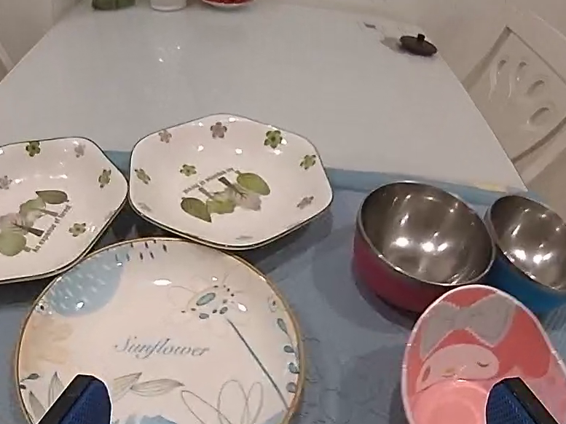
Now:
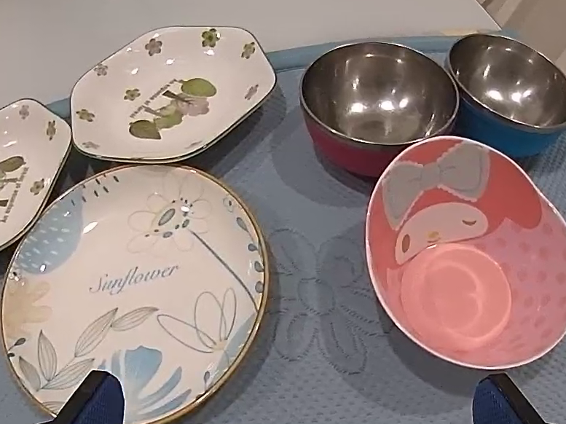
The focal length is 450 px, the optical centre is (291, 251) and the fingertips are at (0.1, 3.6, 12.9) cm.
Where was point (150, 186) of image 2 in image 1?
[196, 266]
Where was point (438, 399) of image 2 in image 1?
out of view
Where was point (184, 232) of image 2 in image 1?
[221, 319]
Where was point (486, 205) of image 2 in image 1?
[502, 352]
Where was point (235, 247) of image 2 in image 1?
[271, 346]
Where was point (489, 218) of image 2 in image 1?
[501, 363]
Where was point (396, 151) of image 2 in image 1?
[436, 291]
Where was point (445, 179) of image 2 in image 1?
[472, 323]
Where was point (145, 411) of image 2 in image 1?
out of view
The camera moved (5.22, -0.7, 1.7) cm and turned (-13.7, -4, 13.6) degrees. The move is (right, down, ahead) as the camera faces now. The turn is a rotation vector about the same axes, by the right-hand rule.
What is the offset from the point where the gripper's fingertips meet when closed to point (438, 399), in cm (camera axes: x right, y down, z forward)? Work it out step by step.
Same point in image 1: out of view, so can't triangulate
Depth ≈ 26.2 cm
Right of the camera ≈ 9.3 cm
Down from the camera ≈ 9.3 cm
From the fingertips = (right, down, depth) - fingertips = (9.3, 9.3, 26.2) - (0.1, 3.6, 12.9) = (9.2, 5.7, 13.3) cm
Is that point where the fingertips would close? no
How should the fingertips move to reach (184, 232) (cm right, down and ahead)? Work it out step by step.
Same point in image 1: (221, 319)
Lens distortion: small
With the camera's turn undone = (221, 319) rotated by (13.7, 4, -13.6) degrees = (258, 222)
Disparity in x = 258 - 184 = 74 px
Pixels from centre = 258 - 291 = -33 px
Depth = (focal length × move right - pixels from centre × move ahead) / disparity = (450 × 5.22 - (-33) × 1.7) / 74 = (2349 - (-56.1)) / 74 = 2405.1 / 74 = 32.5 cm
Right of the camera = (x - centre x) × depth / focal length = (184 - 291) × 32.5 / 450 = -7.7 cm
Down from the camera = (y - centre y) × depth / focal length = (232 - 251) × 32.5 / 450 = -1.4 cm
From the fingertips = (right, down, depth) - fingertips = (-7.7, -1.4, 32.5) - (0.1, 3.6, 12.9) = (-7.8, -5.0, 19.6) cm
Is that point where the fingertips would close? no
